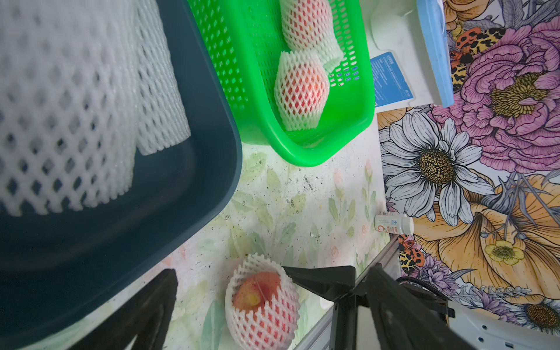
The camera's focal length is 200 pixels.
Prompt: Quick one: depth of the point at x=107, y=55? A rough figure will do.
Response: 9 cm

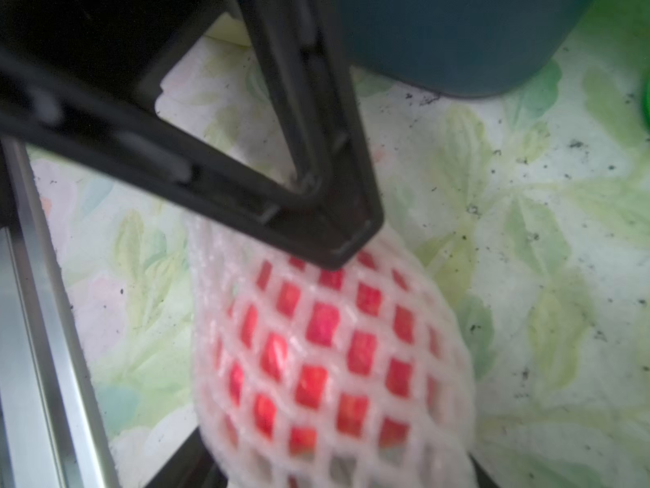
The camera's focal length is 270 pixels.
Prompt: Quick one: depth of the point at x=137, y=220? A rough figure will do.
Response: 15 cm

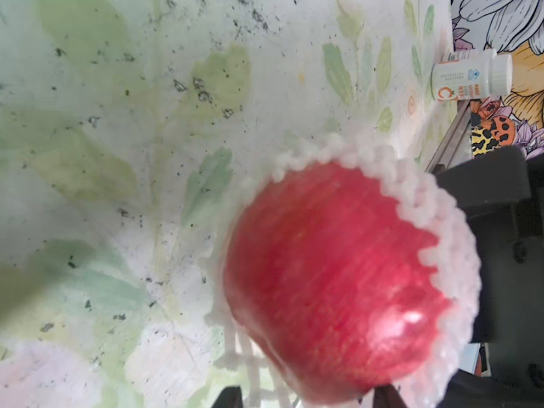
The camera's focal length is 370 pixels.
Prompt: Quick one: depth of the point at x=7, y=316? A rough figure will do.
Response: 12 cm

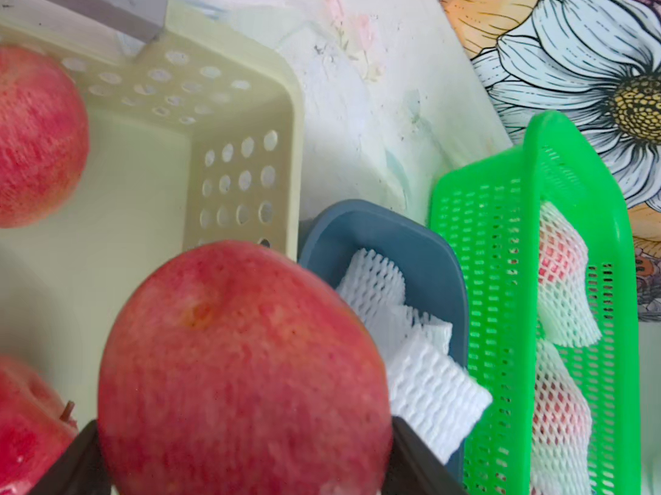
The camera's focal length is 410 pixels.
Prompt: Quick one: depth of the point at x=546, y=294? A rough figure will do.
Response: 46 cm

